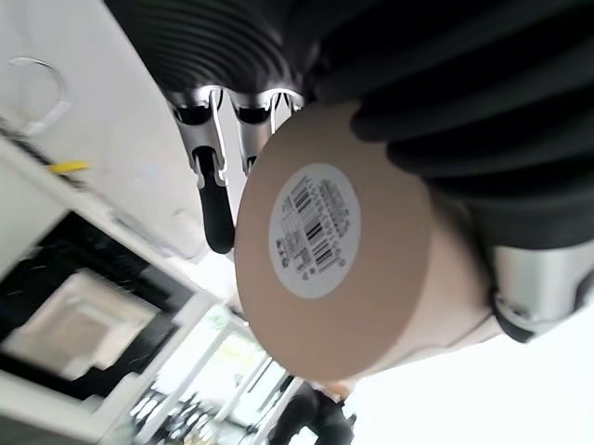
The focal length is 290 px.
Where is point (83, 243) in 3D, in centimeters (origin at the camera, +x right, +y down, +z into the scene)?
(-76.5, 1.3, 103.0)

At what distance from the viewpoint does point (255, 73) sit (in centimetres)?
8.4

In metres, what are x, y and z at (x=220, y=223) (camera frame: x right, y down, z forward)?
(-0.036, -0.007, 0.130)

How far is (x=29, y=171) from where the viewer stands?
0.896 metres

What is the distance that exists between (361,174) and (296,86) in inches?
1.42

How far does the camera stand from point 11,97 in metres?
1.227

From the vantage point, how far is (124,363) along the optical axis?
1.107 meters

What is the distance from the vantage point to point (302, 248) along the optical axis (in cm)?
8.6

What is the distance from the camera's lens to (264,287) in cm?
10.2

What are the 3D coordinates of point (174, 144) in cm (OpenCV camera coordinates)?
(-68.1, -52.0, 157.4)

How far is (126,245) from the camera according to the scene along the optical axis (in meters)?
1.080

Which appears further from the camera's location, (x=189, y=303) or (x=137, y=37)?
(x=189, y=303)

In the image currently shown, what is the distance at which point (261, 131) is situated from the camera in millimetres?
127

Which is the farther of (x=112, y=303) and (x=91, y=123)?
(x=91, y=123)

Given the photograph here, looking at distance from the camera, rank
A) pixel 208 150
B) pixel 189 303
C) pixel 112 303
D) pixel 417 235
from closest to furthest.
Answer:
pixel 417 235
pixel 208 150
pixel 112 303
pixel 189 303

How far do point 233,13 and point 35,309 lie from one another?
1.328m

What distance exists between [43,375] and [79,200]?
2.080 ft

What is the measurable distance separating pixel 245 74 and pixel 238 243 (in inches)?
2.34

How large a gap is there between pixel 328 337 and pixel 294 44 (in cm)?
7.1

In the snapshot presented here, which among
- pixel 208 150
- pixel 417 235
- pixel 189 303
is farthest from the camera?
pixel 189 303

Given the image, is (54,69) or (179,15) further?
(54,69)

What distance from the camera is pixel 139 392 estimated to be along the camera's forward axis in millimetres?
1202

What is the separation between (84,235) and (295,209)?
1.206m
